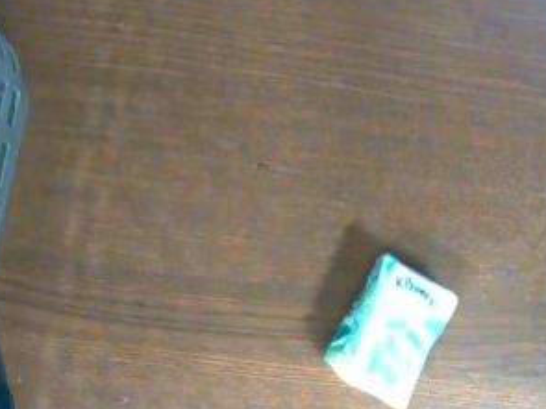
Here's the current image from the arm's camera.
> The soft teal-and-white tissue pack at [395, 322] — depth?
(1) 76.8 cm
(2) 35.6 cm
2
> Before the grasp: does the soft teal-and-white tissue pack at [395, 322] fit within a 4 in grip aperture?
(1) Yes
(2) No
1
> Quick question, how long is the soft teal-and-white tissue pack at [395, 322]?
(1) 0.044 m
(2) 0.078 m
2
